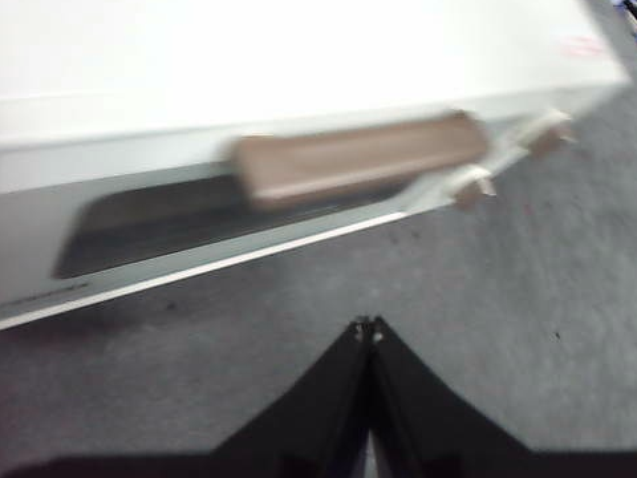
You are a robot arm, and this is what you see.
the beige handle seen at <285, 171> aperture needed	0.025 m
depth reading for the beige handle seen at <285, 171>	0.209 m
